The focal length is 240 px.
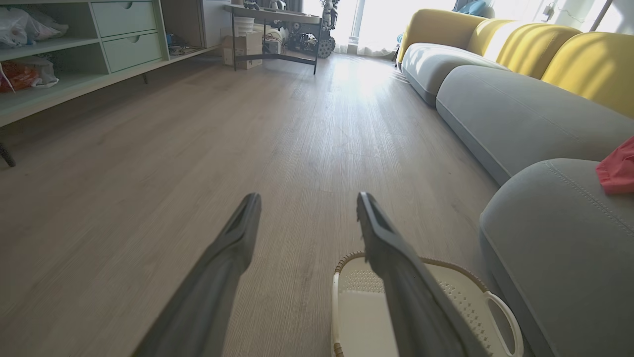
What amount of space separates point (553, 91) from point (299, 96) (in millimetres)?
1372

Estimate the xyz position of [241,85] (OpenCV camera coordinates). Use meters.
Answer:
(-0.542, -0.642, 1.793)

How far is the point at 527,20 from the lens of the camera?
2136 mm

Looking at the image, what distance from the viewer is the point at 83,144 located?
0.957m

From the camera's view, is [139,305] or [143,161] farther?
[143,161]

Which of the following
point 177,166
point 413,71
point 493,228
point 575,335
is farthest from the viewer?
point 413,71

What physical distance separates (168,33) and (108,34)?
0.872m

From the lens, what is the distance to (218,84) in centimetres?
175.3

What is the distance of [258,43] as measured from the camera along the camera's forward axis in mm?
2204

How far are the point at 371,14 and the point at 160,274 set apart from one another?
158.33 inches

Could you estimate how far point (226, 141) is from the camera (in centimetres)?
109.5

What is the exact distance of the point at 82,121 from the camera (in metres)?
1.104

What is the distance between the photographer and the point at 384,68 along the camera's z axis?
2959mm

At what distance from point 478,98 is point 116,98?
6.432ft

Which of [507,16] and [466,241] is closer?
[466,241]

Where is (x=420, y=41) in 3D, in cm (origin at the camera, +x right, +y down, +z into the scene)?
(117.0, -144.4, 264.5)

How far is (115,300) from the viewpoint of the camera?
500 millimetres

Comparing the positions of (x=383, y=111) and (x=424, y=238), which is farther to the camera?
(x=383, y=111)

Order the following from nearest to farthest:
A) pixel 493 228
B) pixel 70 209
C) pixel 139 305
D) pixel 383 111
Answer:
pixel 139 305, pixel 493 228, pixel 70 209, pixel 383 111

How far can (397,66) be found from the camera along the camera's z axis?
2948 millimetres

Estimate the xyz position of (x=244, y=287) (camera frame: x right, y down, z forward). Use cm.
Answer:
(-16.1, 26.6, 54.9)

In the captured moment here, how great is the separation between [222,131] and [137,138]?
1.152ft

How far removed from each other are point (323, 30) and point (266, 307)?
324.2 cm
